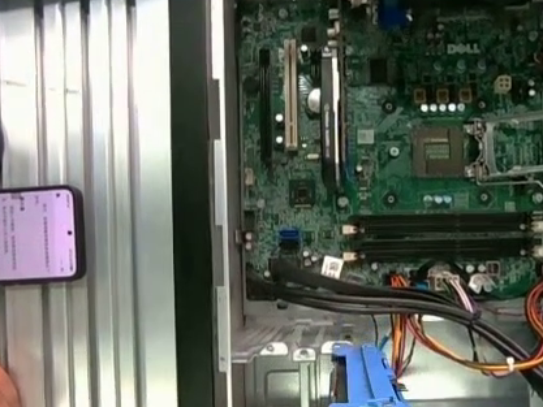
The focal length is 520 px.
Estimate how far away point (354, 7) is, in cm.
40.7
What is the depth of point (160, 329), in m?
0.435
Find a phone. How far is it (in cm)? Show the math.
Pixel: (17, 234)
Endpoints: (1, 190), (5, 283)
Span in pixels = sqrt((5 - 1)^2 + (283 - 190)^2) = 93 px
Real span: about 7.8 cm
Depth = focal length * real span / span in pixels = 520 * 7.8 / 93 = 43.6 cm
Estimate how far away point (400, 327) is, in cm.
36.1
